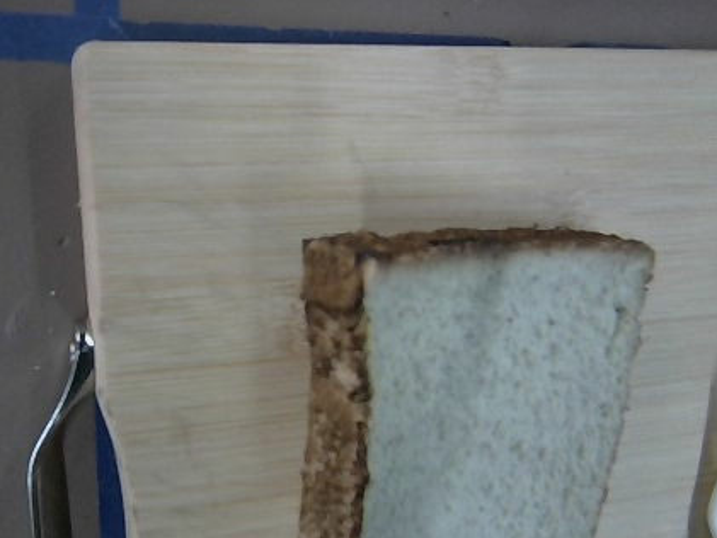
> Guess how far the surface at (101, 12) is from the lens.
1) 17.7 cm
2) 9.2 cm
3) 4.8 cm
1) 17.7 cm
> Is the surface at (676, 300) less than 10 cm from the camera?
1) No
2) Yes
1) No
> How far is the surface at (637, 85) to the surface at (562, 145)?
2.6 cm
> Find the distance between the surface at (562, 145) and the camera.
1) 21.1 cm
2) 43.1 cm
1) 21.1 cm
